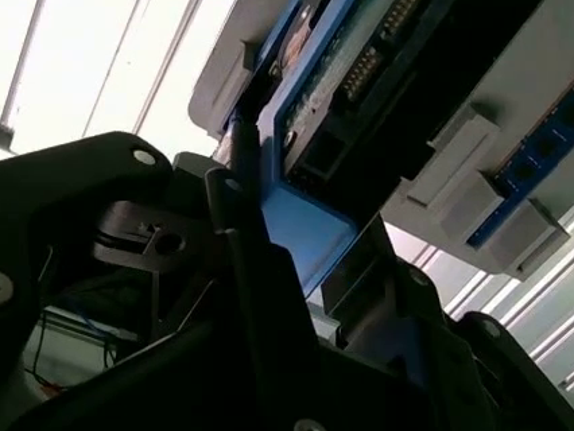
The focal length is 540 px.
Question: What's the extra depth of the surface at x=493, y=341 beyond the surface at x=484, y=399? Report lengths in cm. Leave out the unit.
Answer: 2.8

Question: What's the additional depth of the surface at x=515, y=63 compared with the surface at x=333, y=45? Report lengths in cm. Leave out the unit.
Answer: 12.4

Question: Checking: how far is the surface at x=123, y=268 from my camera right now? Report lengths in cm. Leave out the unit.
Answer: 10.8

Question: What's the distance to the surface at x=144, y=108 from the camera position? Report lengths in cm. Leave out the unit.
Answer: 26.3

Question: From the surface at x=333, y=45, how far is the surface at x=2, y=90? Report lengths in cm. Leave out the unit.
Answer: 19.7

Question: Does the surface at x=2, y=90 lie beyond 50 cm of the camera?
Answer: No.

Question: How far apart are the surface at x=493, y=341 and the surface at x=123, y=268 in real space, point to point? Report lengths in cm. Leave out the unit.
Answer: 8.1

